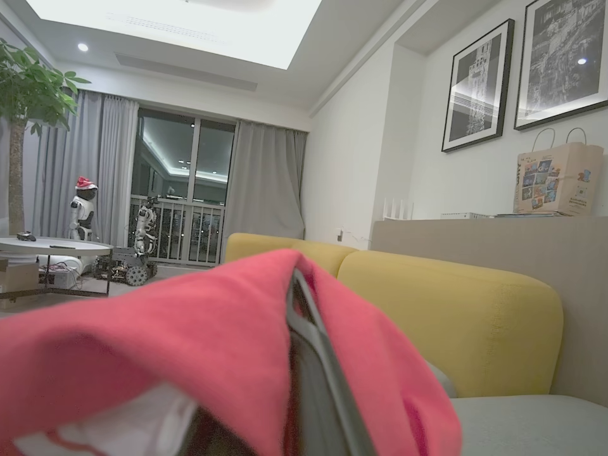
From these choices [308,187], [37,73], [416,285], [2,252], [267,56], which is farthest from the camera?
[308,187]

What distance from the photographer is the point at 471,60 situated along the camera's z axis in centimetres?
201.4

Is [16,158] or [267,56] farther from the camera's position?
[267,56]

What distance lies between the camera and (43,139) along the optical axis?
3.126 meters

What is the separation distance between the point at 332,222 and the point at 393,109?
1.113 metres

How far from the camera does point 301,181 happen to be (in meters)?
4.207

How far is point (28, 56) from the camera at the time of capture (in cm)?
228.1

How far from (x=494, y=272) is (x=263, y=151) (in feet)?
10.947

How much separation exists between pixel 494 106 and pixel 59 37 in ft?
12.802

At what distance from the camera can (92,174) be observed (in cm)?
338.7

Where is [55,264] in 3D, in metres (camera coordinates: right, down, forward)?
(-2.190, 0.324, 2.609)

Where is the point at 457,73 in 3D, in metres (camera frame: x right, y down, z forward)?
(0.993, -1.000, 2.120)

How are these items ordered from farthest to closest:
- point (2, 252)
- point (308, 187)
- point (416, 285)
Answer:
point (308, 187)
point (2, 252)
point (416, 285)

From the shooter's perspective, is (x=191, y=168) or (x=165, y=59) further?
(x=191, y=168)

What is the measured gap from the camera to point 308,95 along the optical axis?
380.0cm

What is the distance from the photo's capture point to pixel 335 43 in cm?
284.7

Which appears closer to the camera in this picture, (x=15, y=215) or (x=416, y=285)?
(x=416, y=285)

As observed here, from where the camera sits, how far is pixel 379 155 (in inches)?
93.95

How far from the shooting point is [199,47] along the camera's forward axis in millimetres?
3117

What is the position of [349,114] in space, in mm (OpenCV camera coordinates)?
(430, -1072, 3053)

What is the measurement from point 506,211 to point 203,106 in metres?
3.461

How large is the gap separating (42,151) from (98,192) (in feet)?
2.188

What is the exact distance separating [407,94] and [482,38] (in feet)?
1.919
